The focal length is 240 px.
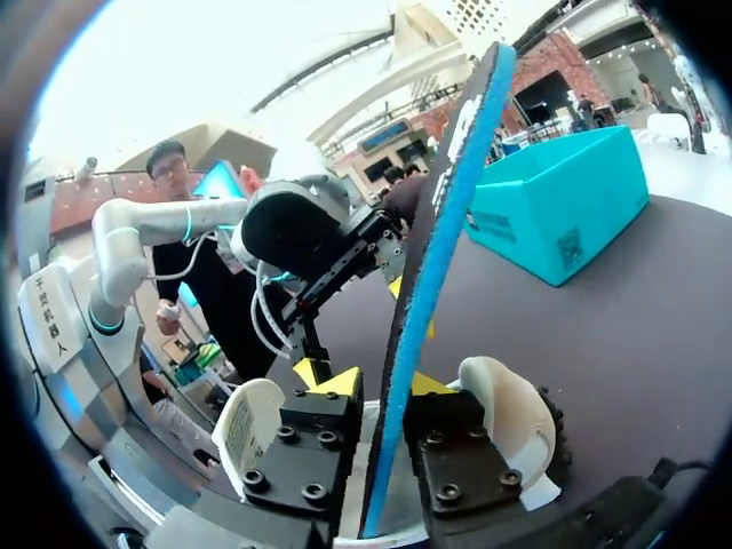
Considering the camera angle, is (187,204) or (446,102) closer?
(187,204)

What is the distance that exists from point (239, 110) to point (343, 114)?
3.20m

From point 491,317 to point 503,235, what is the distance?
0.14m

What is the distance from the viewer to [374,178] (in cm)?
688.4

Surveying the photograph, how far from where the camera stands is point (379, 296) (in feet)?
2.00

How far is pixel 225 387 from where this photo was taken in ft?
4.93

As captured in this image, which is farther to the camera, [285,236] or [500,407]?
[285,236]

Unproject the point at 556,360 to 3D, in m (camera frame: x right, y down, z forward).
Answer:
(0.164, 0.075, 0.175)

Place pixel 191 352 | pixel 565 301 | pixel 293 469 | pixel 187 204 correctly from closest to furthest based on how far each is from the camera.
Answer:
pixel 293 469 < pixel 565 301 < pixel 187 204 < pixel 191 352

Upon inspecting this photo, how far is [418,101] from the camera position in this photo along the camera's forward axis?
19.177ft

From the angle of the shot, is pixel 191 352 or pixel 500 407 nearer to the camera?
pixel 500 407

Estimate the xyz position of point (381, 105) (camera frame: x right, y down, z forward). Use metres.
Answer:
(-0.052, -5.462, 6.051)

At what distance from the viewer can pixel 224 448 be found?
0.07m

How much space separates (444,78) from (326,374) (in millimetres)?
8301

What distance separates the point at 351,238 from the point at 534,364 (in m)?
0.21

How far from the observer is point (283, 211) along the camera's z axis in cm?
16.6

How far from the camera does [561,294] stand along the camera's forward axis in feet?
0.78

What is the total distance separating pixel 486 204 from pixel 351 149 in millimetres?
7662

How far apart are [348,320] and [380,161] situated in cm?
713.5

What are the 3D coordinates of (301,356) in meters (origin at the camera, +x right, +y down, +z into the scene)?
(-0.066, 0.060, 0.179)

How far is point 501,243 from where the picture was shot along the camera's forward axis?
1.221ft

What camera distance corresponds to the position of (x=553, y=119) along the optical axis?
157.38 inches

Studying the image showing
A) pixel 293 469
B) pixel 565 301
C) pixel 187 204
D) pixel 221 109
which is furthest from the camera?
pixel 221 109
